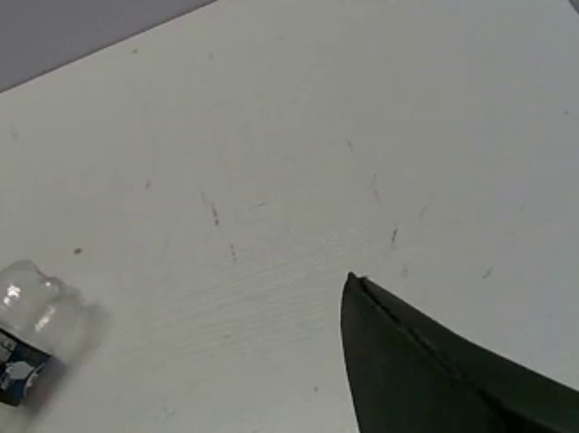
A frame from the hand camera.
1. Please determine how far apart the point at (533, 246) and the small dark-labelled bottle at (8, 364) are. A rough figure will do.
Approximately 323 mm.
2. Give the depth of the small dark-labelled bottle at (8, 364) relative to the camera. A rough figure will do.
I'd say 421 mm.
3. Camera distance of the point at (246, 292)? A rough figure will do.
I'd estimate 459 mm.
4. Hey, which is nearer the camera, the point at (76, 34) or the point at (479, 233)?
That would be the point at (479, 233).
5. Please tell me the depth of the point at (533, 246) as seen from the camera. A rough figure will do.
It's 425 mm away.
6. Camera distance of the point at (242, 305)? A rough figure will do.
Roughly 455 mm from the viewpoint.
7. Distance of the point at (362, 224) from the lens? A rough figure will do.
It's 463 mm away.
